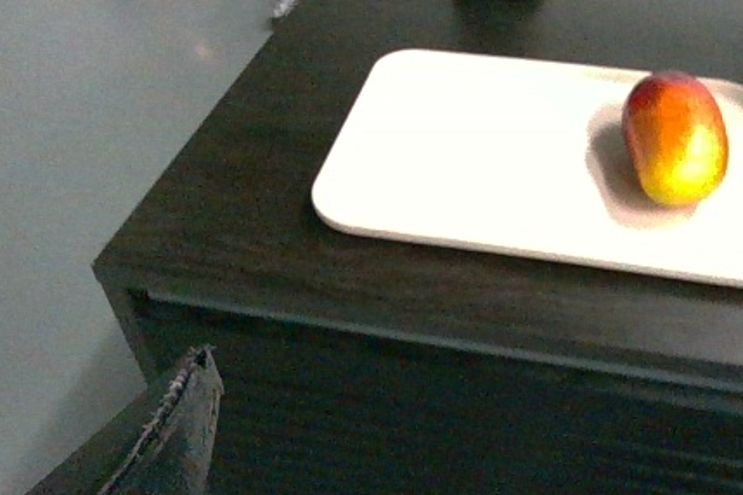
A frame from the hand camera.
Does the mango at pixel [676, 135] sit on the left-hand side of the gripper in this picture? (yes/no)
no
how much further forward from the jaw tips to the mango at pixel [676, 135]
roughly 12.3 inches
